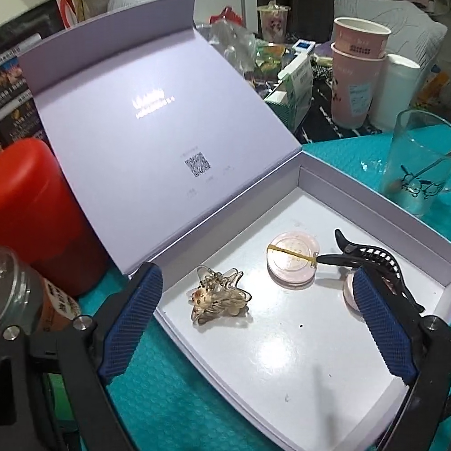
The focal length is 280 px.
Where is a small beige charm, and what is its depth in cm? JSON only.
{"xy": [217, 296], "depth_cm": 21.9}
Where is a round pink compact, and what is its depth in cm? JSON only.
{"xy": [292, 270], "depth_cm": 25.1}
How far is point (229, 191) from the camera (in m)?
0.25
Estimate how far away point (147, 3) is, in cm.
24.2
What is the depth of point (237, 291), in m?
0.23
